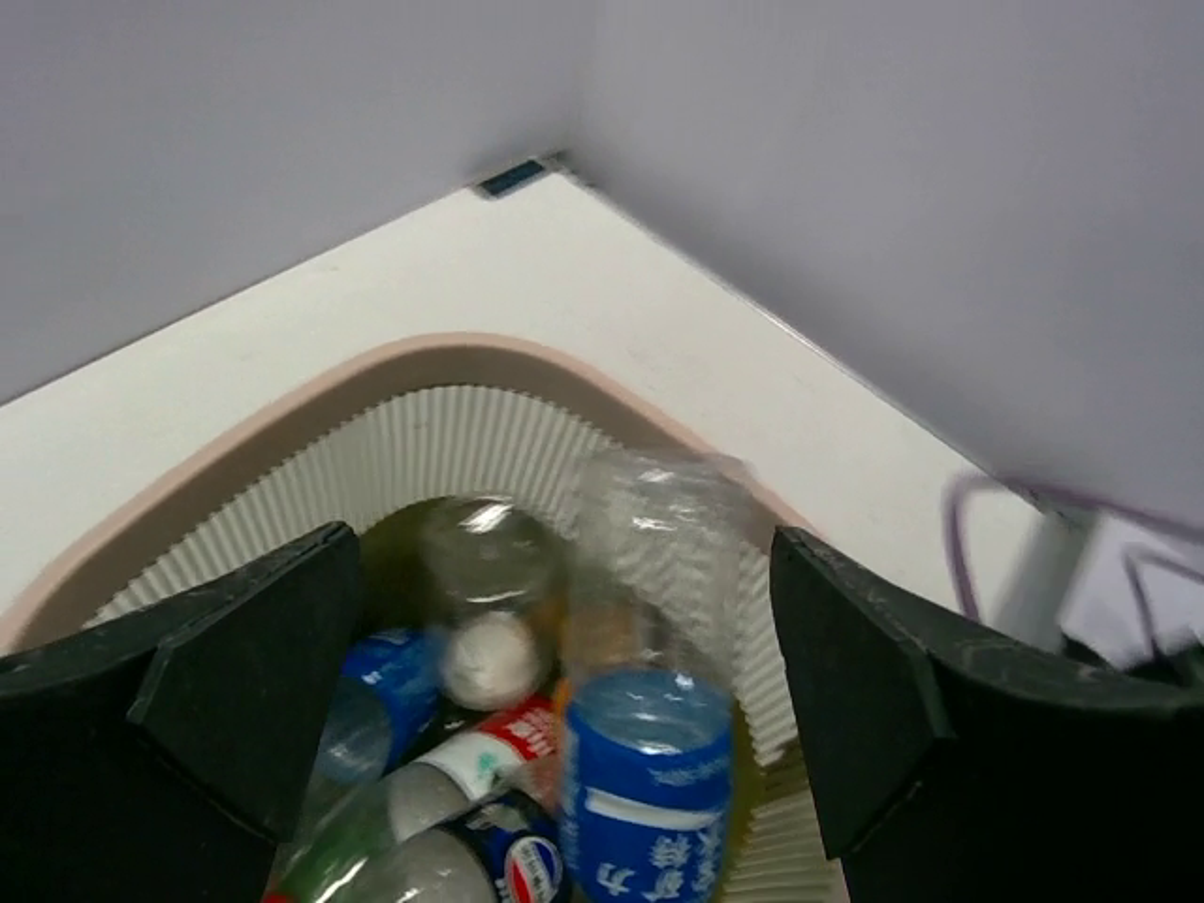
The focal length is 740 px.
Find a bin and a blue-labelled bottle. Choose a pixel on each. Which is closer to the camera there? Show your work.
Bin: at (433, 414), depth ≈ 31.8 cm
Blue-labelled bottle: at (646, 794), depth ≈ 24.9 cm
Compare the depths: 24.9 < 31.8
Closer: blue-labelled bottle
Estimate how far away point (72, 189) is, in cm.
49.5
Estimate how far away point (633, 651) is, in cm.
26.3
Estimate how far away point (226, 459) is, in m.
0.24
